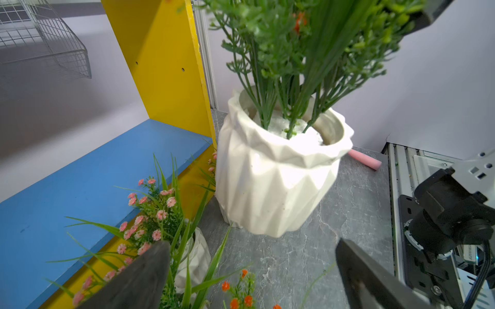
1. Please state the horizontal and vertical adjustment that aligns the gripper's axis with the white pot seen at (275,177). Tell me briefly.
Shift 15 millimeters right and 31 millimeters up.
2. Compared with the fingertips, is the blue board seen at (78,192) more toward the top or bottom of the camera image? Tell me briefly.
The blue board seen at (78,192) is closer to the top edge than the fingertips.
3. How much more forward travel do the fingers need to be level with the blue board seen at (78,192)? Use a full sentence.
Looking down the gripper's axis, the fingertips are behind the blue board by 156 millimeters.
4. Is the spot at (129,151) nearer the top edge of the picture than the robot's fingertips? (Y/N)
Y.
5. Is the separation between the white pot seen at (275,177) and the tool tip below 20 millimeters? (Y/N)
N.
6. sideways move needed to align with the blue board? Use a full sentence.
I need to move sideways to line up with the blue board, and the move is 271 millimeters left.
